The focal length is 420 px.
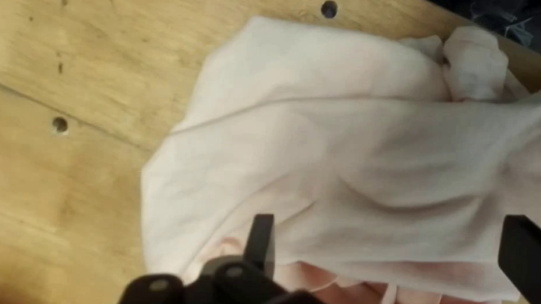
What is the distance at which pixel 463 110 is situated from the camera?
20.7 centimetres

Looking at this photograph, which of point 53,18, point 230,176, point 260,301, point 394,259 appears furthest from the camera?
point 53,18

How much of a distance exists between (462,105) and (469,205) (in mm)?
51

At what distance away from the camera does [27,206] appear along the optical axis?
284mm

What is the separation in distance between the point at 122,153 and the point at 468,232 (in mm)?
204

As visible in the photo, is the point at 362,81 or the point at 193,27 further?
the point at 193,27

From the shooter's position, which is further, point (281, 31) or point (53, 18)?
point (53, 18)

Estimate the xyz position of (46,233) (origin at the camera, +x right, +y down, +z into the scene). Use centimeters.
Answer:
(-14.3, 5.3, 28.6)

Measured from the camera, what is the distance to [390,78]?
220 mm

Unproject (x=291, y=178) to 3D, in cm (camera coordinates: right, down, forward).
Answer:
(1.2, 1.4, 22.6)

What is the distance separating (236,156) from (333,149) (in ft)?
0.170

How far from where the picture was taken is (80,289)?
0.291m

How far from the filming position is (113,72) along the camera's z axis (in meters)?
0.259

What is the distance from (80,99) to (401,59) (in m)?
0.187

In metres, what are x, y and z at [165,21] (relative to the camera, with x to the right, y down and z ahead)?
(-0.058, -0.073, 0.249)

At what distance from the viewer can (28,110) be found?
27.1 centimetres

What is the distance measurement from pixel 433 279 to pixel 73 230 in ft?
0.727

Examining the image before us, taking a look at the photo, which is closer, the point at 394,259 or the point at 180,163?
the point at 394,259

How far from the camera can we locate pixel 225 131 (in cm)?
22.9

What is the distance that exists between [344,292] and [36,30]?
0.231 m

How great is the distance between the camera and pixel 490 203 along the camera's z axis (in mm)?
207

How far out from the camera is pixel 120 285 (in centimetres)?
28.6

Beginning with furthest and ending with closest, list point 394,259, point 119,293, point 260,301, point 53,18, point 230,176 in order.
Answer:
point 119,293 > point 53,18 > point 230,176 > point 394,259 > point 260,301
